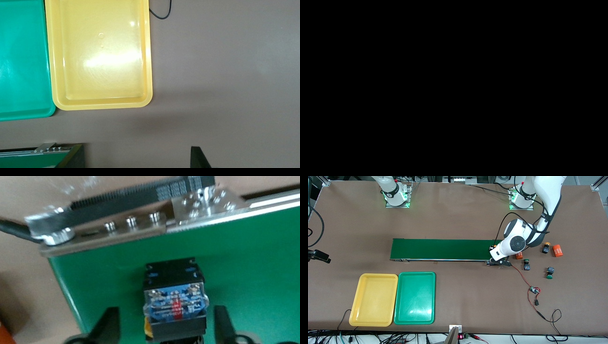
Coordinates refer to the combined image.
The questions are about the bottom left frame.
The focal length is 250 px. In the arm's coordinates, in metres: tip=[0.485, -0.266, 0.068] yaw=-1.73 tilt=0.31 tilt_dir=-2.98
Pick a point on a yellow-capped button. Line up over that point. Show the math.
Yellow-capped button: pixel (175, 308)
Where the gripper would land: (166, 317)
Error right in the picture: about 0.004 m
Error up in the picture: about 0.031 m
Picture right, in the arm's axes = (cos(yaw), sin(yaw)) = (cos(-1.73), sin(-1.73)) = (-0.159, -0.987)
Picture up, in the arm's axes = (-sin(yaw), cos(yaw)) = (0.987, -0.159)
Move = error right * picture right + error up * picture up = 0.004 * (-0.159, -0.987) + 0.031 * (0.987, -0.159) = (0.030, -0.009) m
New position = tip + move = (0.485, -0.266) + (0.030, -0.009) = (0.515, -0.275) m
Distance to move = sqrt(0.030^2 + (-0.009)^2) = 0.031 m
Lined up before the move (within 0.02 m)? 0.031 >= 0.02, so no
